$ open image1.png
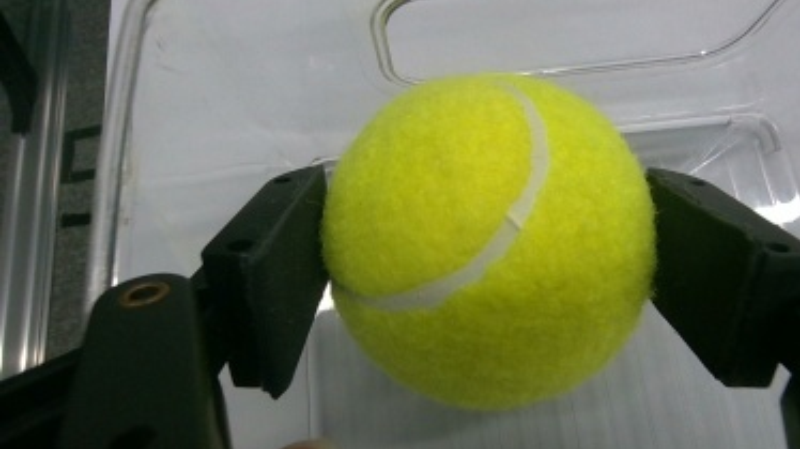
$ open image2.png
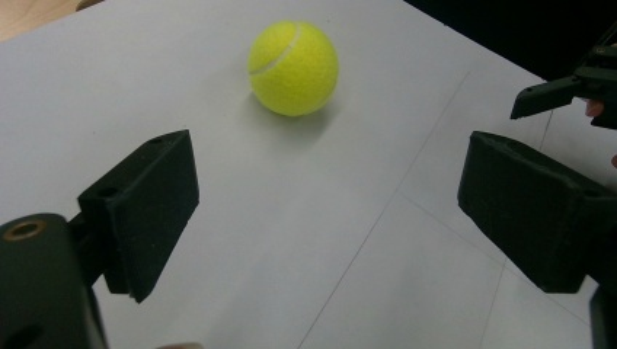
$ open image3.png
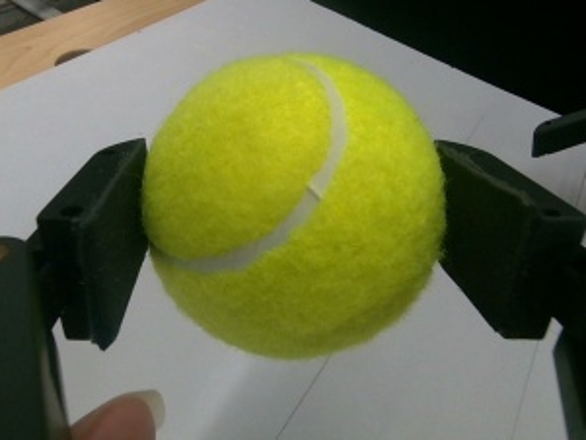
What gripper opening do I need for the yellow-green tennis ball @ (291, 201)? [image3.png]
67 millimeters
